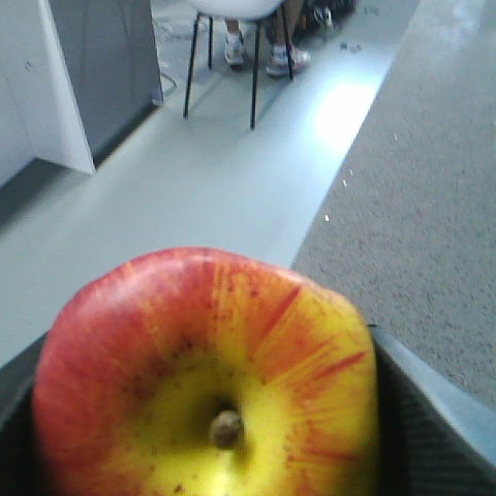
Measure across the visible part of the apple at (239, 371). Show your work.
True size ~ 6.0 cm
Opposite edges: (37, 371), (374, 371)
Size in the image = 374 - 37 = 337 px
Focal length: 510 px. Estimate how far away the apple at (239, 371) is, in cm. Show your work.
Depth = focal length * true size / size in the image = 510 * 6.0 / 337 = 9.1 cm
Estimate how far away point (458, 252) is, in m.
0.699
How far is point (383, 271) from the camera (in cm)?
68.0
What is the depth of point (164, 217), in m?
2.003
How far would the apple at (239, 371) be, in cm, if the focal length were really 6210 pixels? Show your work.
Depth = focal length * true size / size in the image = 6210 * 6.0 / 337 = 110.6 cm
